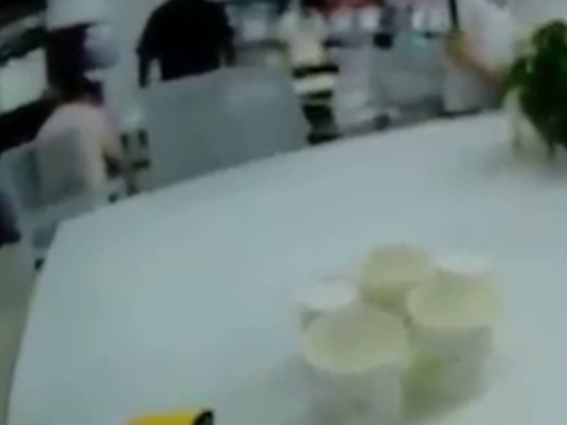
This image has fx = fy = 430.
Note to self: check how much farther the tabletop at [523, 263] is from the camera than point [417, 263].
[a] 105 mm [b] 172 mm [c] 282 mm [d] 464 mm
a
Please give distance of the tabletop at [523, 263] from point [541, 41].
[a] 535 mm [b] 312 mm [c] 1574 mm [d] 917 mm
a
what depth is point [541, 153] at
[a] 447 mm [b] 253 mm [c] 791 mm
c
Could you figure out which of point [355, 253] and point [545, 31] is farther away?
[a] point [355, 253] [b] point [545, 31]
b
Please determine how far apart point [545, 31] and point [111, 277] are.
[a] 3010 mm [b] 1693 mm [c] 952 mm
c
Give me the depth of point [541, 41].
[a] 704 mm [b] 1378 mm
a
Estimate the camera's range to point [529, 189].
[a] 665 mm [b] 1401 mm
a
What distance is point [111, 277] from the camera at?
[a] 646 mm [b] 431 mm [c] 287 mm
a
